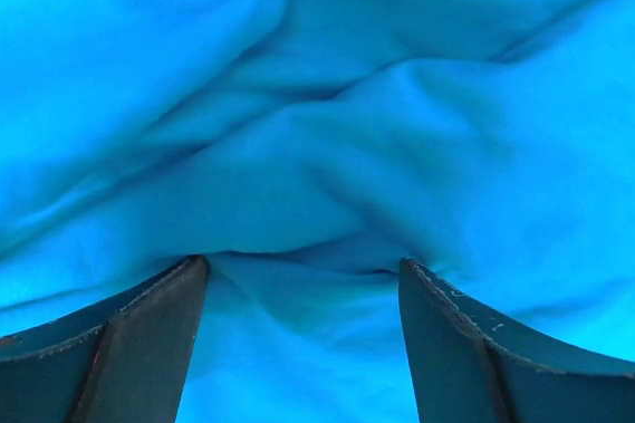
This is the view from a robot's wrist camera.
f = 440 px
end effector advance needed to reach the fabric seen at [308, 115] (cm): 2
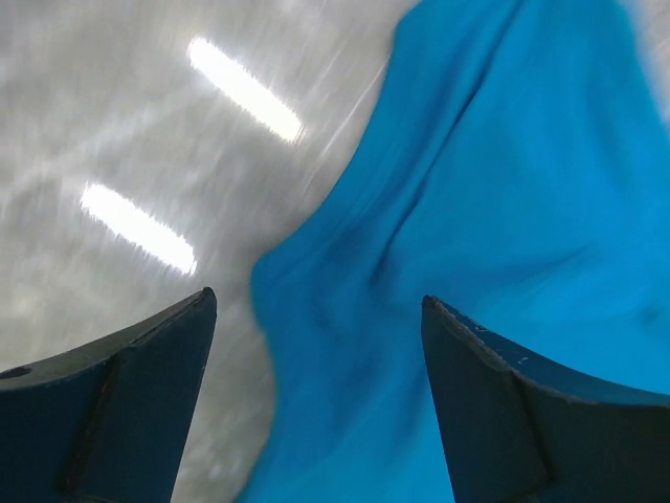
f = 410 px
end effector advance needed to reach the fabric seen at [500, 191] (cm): 10
